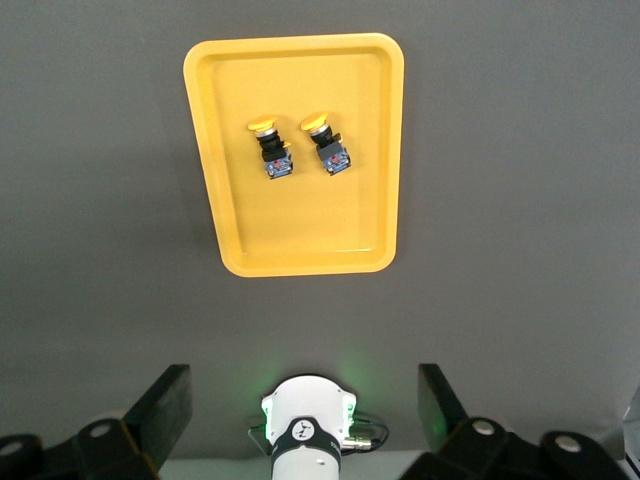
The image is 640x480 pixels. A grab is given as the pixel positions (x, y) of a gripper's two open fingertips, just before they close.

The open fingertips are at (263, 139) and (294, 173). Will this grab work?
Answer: No

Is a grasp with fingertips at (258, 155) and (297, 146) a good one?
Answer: Yes

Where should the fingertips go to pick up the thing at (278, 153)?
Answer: [[256, 150], [295, 138]]

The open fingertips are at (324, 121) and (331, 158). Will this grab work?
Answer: No

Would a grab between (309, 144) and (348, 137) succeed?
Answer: Yes

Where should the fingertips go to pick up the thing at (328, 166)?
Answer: [[310, 150], [346, 130]]

